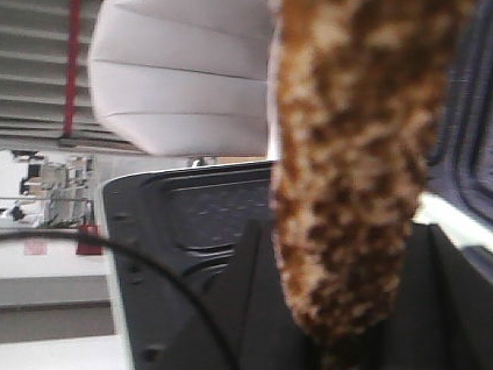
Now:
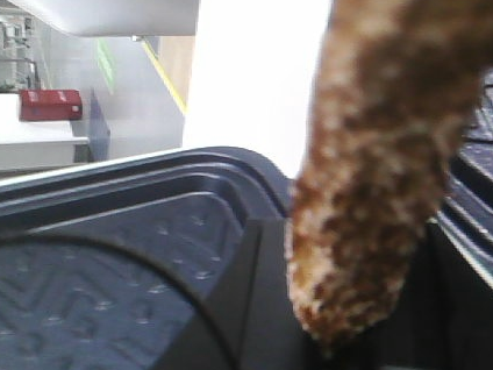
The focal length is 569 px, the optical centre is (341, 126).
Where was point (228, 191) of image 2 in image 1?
hidden
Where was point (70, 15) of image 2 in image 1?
[158, 140]
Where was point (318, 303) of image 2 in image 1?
moved
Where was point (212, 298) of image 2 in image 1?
on the gripper
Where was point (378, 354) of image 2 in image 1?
on the gripper
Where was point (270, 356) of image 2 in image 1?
on the gripper
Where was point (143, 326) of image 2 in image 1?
hidden
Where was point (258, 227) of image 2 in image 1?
on the gripper
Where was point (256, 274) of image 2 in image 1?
on the gripper
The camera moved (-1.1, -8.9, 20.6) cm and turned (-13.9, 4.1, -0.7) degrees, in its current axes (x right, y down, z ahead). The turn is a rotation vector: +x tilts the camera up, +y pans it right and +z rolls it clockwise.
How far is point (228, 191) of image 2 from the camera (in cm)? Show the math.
Same point in image 1: hidden, so can't triangulate
Depth: about 20.2 cm
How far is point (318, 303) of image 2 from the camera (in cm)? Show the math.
Same point in image 1: it moved, so can't triangulate
Depth: about 7.9 cm
